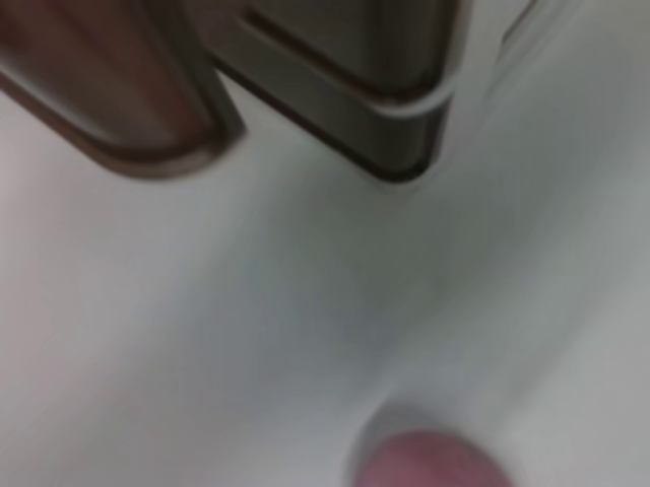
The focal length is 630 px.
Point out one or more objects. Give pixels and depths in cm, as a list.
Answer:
- peach (432,462): 28.4 cm

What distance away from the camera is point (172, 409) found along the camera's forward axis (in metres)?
0.301

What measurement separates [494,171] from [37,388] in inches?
9.53

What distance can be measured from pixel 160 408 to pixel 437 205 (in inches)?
6.43

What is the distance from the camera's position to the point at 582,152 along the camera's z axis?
0.299 metres

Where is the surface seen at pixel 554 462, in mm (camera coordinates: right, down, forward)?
(110, 101, 286)

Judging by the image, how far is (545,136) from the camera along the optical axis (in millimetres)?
301

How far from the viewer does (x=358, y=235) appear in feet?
0.991

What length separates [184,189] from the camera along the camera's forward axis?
0.309 m

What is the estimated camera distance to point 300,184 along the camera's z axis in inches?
12.04

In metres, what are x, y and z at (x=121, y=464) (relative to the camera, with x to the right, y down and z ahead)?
(-0.089, 0.108, 0.301)

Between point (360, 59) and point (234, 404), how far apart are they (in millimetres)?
179

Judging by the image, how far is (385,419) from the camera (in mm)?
294

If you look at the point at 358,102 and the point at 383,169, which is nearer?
the point at 358,102

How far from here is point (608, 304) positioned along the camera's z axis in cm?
29.2

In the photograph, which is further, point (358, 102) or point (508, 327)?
point (508, 327)

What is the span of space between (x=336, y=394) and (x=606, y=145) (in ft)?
0.566

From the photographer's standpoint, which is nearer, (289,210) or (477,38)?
(477,38)
